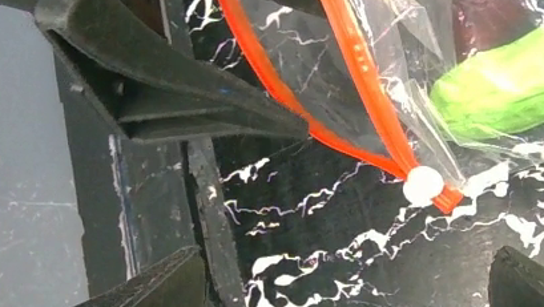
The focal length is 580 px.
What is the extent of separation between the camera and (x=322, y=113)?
371mm

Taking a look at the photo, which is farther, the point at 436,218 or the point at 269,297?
the point at 269,297

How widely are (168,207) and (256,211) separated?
0.085m

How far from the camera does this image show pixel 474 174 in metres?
0.303

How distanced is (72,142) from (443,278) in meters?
0.351

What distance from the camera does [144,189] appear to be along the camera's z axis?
18.29 inches

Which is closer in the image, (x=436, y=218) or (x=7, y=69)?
(x=436, y=218)

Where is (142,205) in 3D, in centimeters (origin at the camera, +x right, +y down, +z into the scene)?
(-9.8, 4.1, 46.3)

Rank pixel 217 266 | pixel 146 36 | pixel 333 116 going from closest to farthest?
pixel 146 36, pixel 333 116, pixel 217 266

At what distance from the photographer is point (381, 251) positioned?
0.332 metres

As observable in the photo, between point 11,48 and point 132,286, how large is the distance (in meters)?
0.555

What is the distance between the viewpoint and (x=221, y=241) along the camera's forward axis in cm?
41.0

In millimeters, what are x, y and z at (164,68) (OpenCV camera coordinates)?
(-37, -30, 213)

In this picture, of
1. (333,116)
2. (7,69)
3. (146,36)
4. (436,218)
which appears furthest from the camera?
(7,69)

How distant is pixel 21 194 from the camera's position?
56.2 cm

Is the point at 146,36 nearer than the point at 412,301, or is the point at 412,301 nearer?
the point at 146,36

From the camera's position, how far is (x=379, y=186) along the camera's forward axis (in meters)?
0.339

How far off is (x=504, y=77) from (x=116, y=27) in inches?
6.54

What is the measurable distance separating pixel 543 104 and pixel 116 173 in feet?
1.122

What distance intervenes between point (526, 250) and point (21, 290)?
44.6 cm

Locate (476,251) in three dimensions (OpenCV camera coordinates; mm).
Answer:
(110, 53, 297)

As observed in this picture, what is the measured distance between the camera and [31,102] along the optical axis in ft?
1.881

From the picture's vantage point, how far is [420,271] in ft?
1.034
